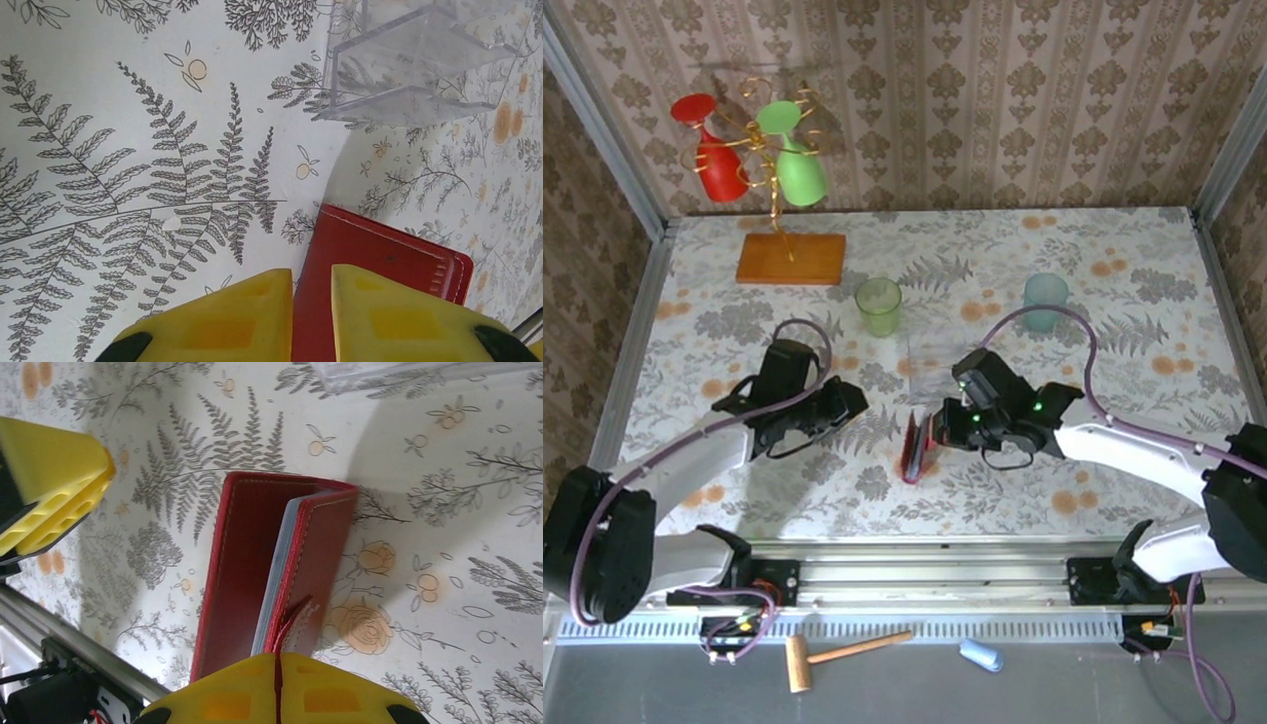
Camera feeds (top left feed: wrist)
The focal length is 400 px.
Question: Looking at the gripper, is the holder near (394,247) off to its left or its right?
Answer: Right.

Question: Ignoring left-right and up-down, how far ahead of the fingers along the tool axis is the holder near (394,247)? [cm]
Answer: 6.4 cm.

